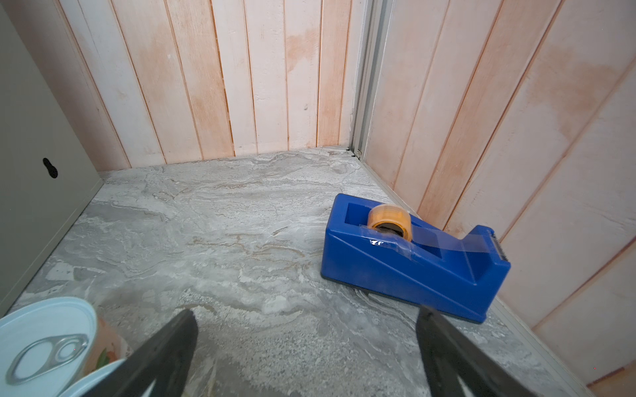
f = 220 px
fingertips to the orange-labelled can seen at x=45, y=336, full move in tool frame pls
For the tool tip to get to the orange-labelled can seen at x=45, y=336, move it 15.3cm to the left, 4.4cm down and 2.2cm forward.
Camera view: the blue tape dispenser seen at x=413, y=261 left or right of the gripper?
Horizontally, the blue tape dispenser seen at x=413, y=261 is offset from the gripper to the right.
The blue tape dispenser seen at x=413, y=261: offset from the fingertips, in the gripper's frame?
The fingertips will meet the blue tape dispenser seen at x=413, y=261 after a gripper-frame move of 9.7cm to the right, 4.5cm down and 8.2cm forward.
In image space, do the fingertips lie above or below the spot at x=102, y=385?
In the 2D image, the fingertips are above the spot at x=102, y=385.
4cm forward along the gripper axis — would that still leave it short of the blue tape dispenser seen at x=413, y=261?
yes
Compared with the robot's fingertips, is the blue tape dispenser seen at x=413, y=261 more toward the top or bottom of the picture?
The blue tape dispenser seen at x=413, y=261 is closer to the top edge than the robot's fingertips.
